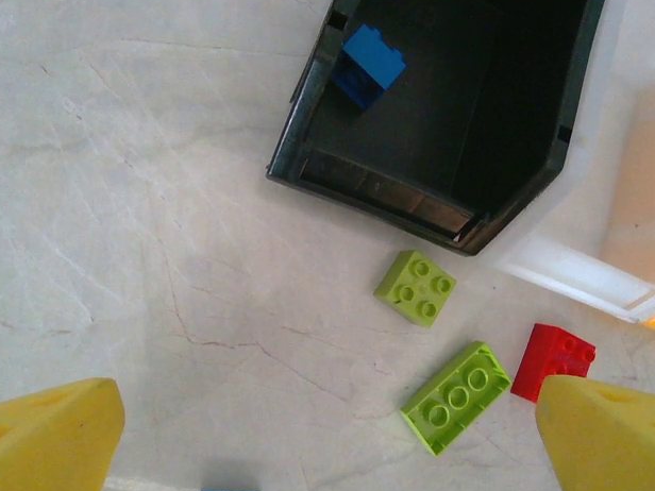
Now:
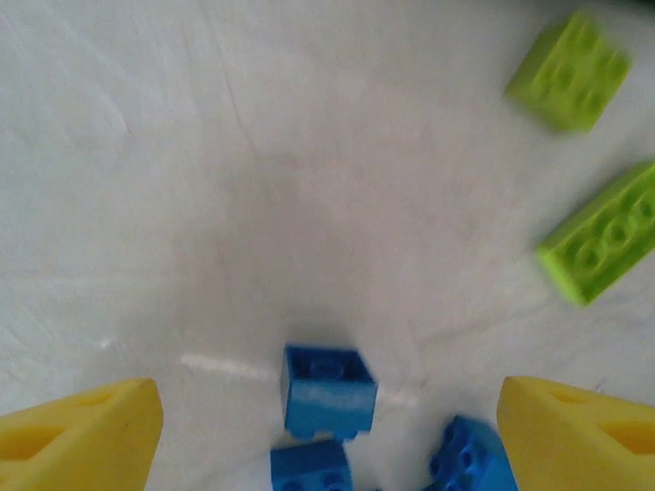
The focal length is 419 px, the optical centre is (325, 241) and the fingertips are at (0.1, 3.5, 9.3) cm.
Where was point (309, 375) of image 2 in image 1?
out of view
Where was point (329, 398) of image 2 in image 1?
out of view
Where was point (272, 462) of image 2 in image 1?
out of view
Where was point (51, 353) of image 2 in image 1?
out of view
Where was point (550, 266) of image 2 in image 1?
[411, 423]
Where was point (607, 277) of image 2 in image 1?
[454, 431]
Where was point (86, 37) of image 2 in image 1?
[71, 258]
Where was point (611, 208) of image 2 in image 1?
[454, 378]
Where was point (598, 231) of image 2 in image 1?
[444, 395]
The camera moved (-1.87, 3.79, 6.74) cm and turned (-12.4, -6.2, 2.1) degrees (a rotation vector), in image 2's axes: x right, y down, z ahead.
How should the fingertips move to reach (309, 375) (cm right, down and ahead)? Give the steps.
Match in image 1: out of view, so can't triangulate
Depth by eye ≈ 15.6 cm
Right of the camera = (x − centre x) × depth / focal length = (309 − 325) × 15.6 / 419 = -0.6 cm
Down from the camera = (y − centre y) × depth / focal length = (375 − 241) × 15.6 / 419 = 5.0 cm
Offset = (right, down, depth) − fingertips = (-0.6, 5.0, 15.6) − (0.1, 3.5, 9.3) = (-0.7, 1.5, 6.3) cm
Between the fingers? no
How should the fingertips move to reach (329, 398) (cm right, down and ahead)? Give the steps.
Match in image 1: out of view, so can't triangulate
Depth by eye ≈ 14.6 cm
Right of the camera = (x − centre x) × depth / focal length = (329 − 325) × 14.6 / 419 = 0.1 cm
Down from the camera = (y − centre y) × depth / focal length = (398 − 241) × 14.6 / 419 = 5.5 cm
Offset = (right, down, depth) − fingertips = (0.1, 5.5, 14.6) − (0.1, 3.5, 9.3) = (0.0, 2.0, 5.3) cm
Between the fingers? no
